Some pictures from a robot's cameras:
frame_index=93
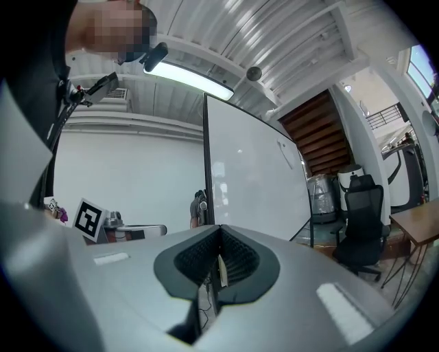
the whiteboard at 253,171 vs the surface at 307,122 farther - the surface at 307,122
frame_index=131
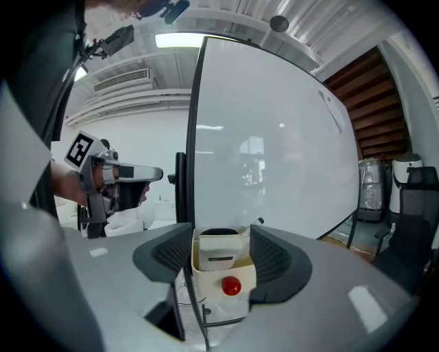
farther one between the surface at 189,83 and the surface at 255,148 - the surface at 189,83
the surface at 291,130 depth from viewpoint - 0.9 ft
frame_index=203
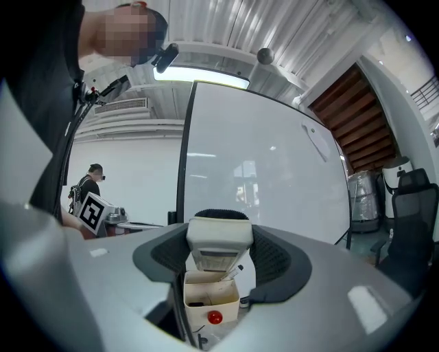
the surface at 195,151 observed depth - 1.0 ft
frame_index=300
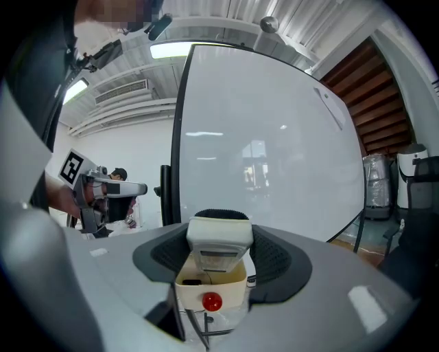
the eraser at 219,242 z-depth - 0.2 ft
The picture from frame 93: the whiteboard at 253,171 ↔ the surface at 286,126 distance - 7.9 ft
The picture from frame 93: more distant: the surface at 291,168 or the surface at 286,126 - the surface at 286,126
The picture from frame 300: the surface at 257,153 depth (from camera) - 0.8 ft
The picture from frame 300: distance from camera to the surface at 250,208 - 0.8 ft
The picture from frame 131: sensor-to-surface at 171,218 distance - 5.1 ft
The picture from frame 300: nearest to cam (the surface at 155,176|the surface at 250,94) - the surface at 250,94
